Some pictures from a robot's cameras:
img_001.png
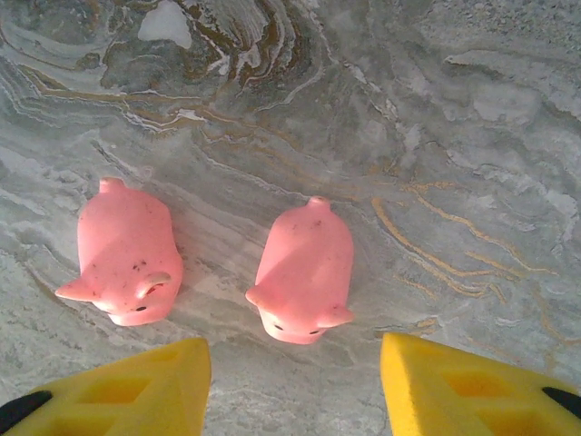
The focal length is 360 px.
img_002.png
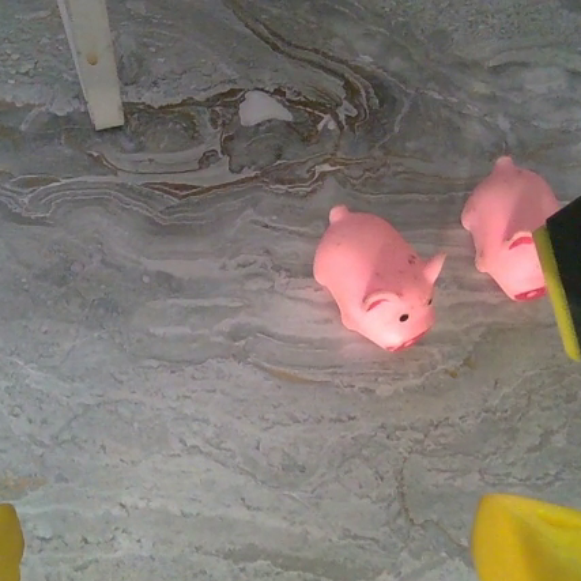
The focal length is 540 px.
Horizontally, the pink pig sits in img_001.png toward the left.
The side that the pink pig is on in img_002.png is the right.
